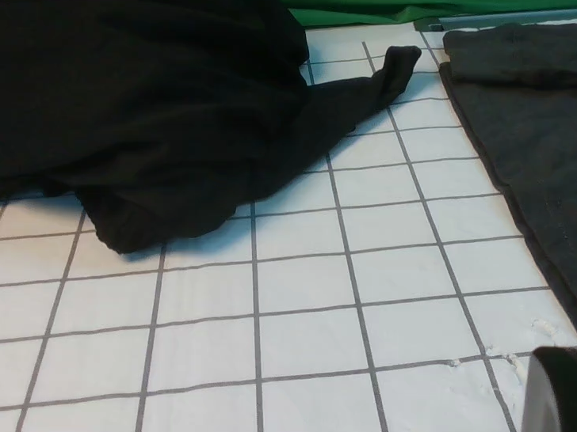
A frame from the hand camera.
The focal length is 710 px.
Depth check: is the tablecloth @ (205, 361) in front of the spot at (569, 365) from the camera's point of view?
no
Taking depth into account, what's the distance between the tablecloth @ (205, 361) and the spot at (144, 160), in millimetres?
about 102 mm
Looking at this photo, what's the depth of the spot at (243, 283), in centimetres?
about 34.7 cm
